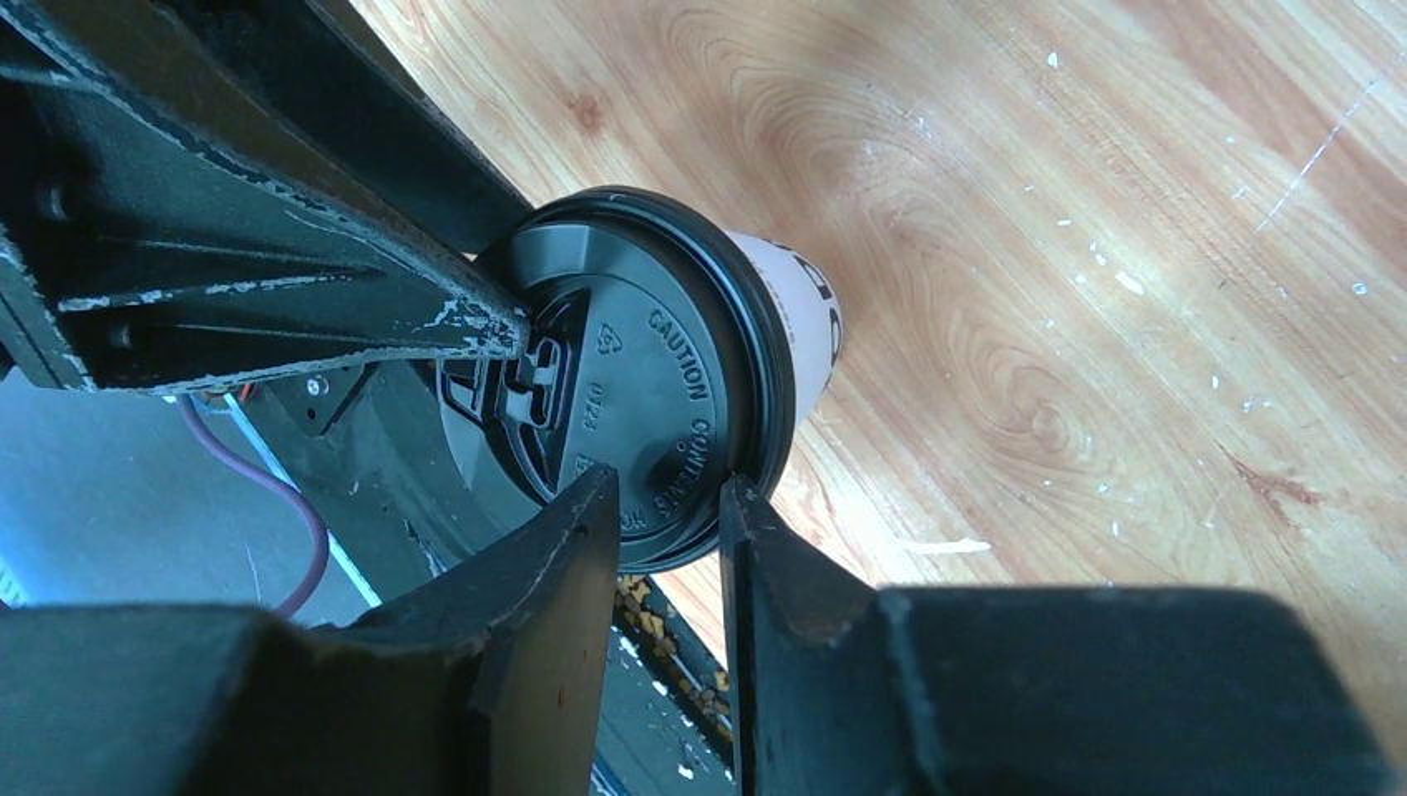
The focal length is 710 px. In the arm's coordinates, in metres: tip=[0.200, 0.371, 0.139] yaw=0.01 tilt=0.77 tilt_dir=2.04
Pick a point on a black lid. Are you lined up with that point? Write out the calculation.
Black lid: pixel (647, 388)
Going straight down, the gripper lands at: (668, 480)
Gap right in the image ≈ -0.005 m
Gap up in the image ≈ 0.019 m
Image right, in the arm's axes = (cos(yaw), sin(yaw)) = (cos(0.01), sin(0.01)) = (1.000, 0.010)
Image up, in the arm's axes = (-sin(yaw), cos(yaw)) = (-0.010, 1.000)
Move = gap right * image right + gap up * image up = -0.005 * (1.000, 0.010) + 0.019 * (-0.010, 1.000) = (-0.005, 0.019) m
Target = tip + move = (0.200, 0.371) + (-0.005, 0.019) = (0.195, 0.390) m
Distance to move = sqrt((-0.005)^2 + 0.019^2) = 0.01965 m
Lined up (within 0.02 m)? 0.01965 < 0.02, so yes
